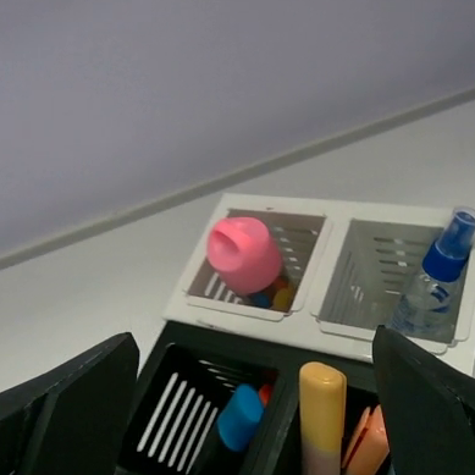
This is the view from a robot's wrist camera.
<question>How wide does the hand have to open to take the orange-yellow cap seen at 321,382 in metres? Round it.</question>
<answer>0.02 m.</answer>
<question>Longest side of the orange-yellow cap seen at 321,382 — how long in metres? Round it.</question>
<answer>0.04 m.</answer>
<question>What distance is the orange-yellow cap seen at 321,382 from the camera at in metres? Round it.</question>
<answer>0.23 m.</answer>
